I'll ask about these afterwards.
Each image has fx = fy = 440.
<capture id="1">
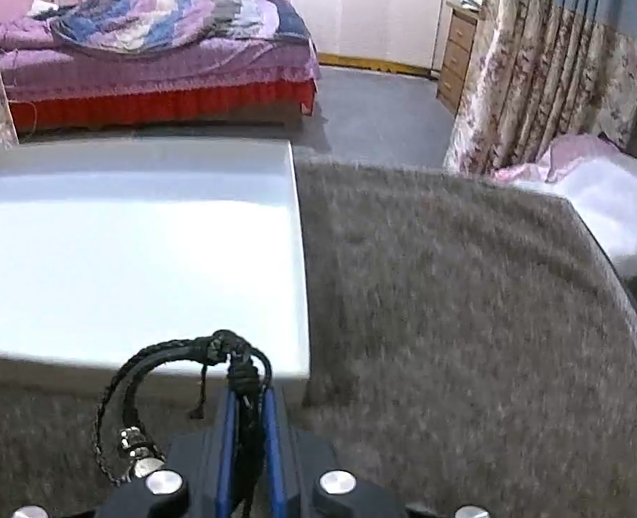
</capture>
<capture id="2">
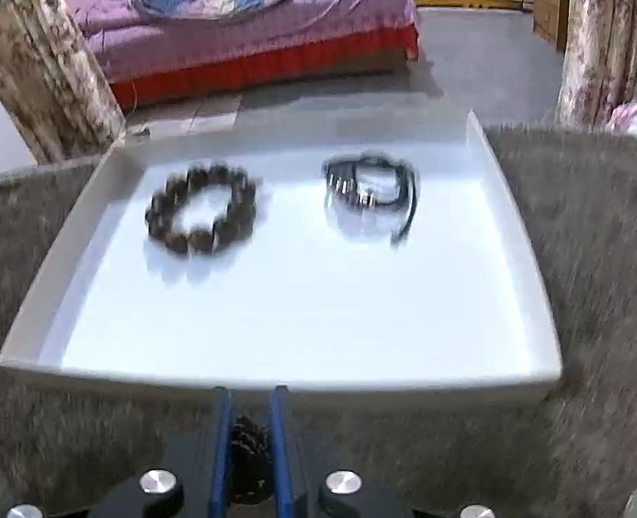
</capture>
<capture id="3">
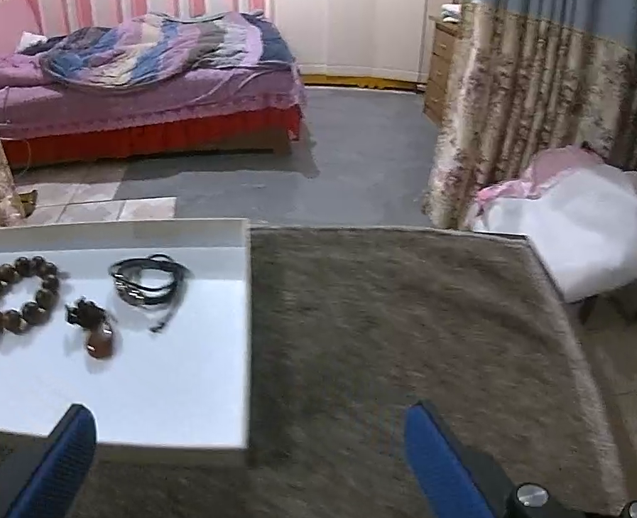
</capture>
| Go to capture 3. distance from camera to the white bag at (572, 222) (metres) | 1.16 |
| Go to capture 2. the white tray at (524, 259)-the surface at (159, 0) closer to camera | white tray at (524, 259) |
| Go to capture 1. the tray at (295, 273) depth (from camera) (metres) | 0.27 |
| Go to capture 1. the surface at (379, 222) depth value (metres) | 0.37 |
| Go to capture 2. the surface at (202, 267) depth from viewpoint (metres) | 0.30 |
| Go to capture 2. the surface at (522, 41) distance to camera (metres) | 2.38 |
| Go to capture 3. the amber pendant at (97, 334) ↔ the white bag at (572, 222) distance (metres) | 1.28 |
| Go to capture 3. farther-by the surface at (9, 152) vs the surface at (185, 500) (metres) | 1.72 |
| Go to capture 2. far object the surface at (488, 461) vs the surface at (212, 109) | surface at (212, 109) |
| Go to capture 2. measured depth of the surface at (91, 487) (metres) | 0.20 |
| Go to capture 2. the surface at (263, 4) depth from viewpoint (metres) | 1.78 |
